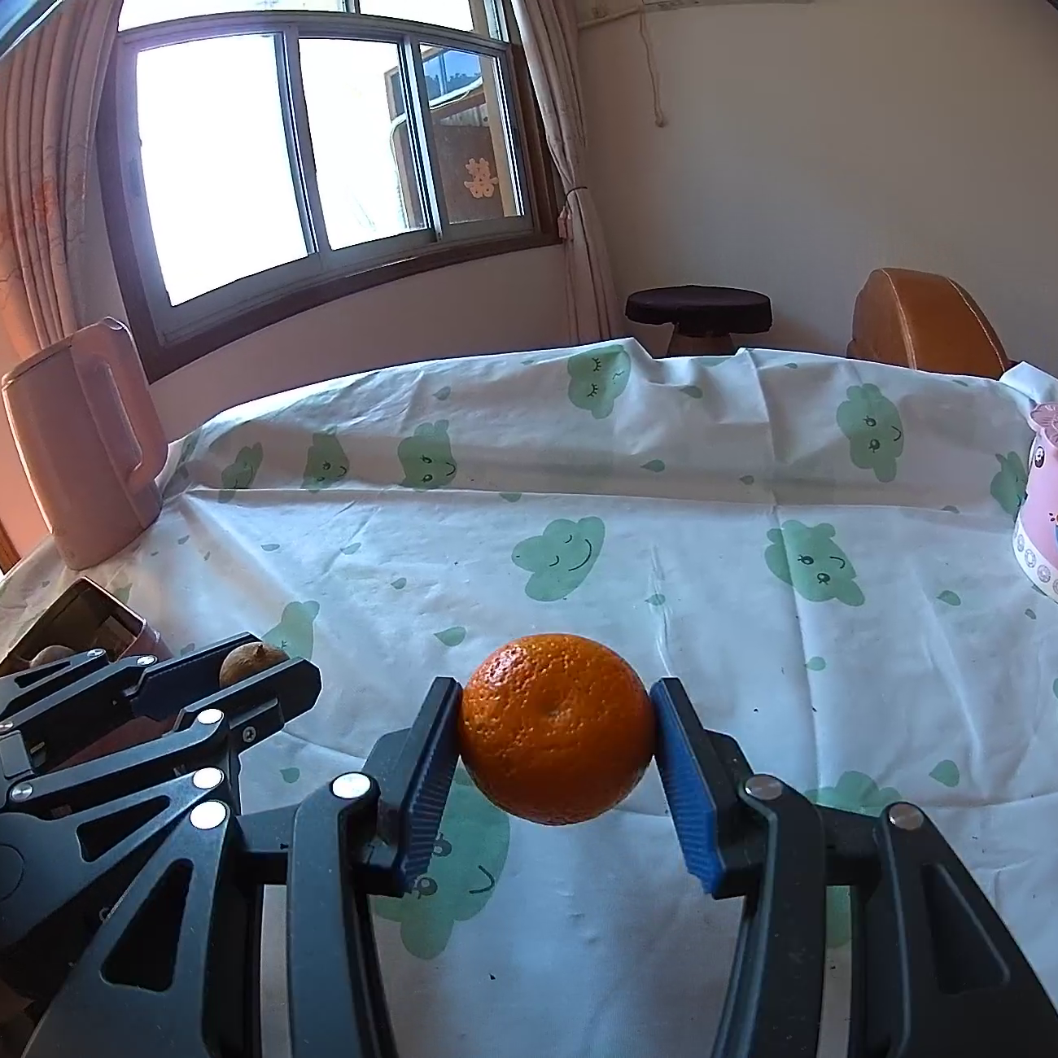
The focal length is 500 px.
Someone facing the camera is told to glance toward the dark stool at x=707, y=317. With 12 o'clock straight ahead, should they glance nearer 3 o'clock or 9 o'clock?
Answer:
9 o'clock
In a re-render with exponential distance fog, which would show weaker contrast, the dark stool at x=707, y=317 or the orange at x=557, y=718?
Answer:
the dark stool
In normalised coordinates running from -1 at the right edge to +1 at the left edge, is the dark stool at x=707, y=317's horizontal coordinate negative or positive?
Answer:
negative
